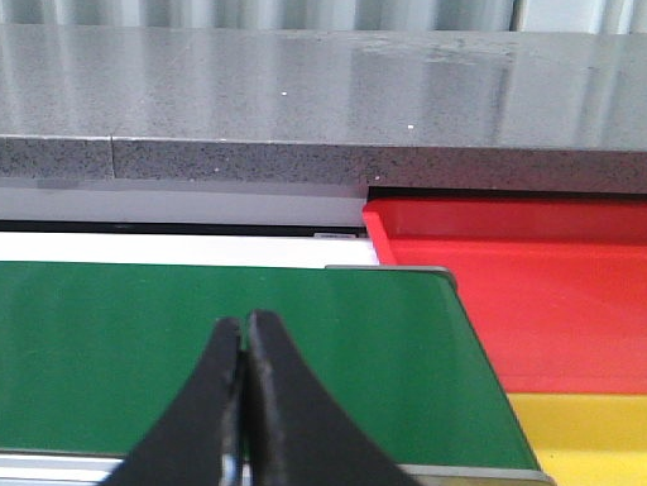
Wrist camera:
Straight-line distance, gripper fingertips to the yellow tray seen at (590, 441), in centimetres?
Answer: About 30.1 centimeters
